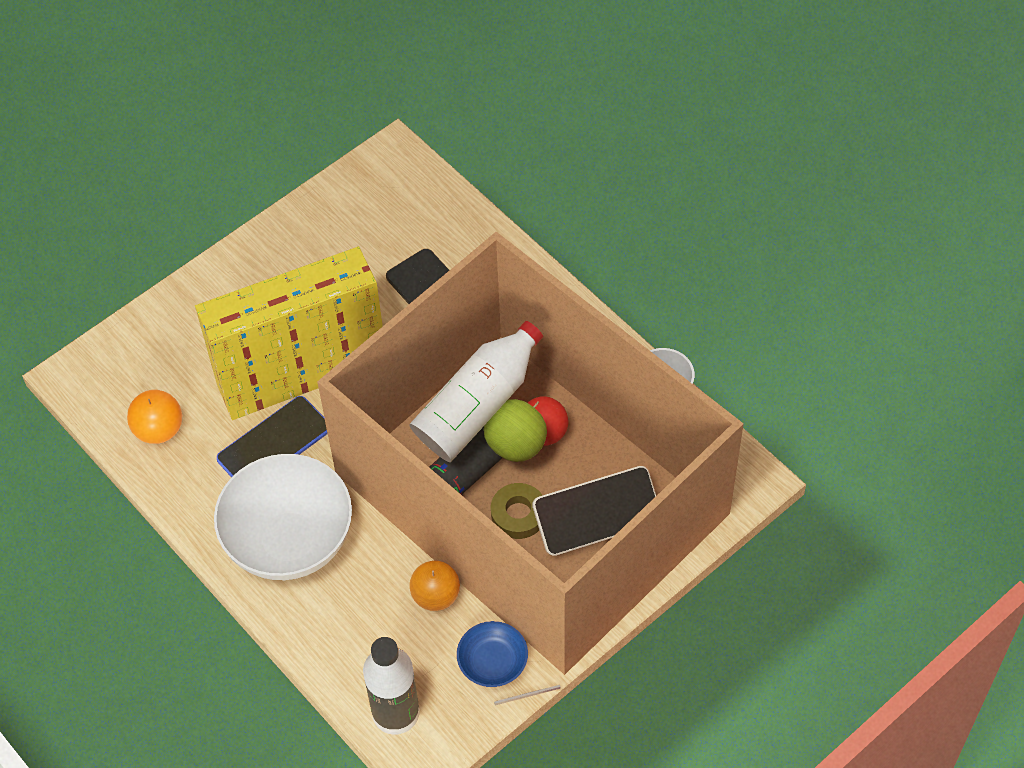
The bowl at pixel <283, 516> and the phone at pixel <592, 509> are 0.39 metres apart.
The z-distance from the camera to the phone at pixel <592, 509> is 2.45 metres.
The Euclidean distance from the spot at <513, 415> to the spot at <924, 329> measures 1.23 metres.
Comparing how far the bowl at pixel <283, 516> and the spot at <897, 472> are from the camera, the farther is the spot at <897, 472>.
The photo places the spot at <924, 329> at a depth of 3.42 metres.
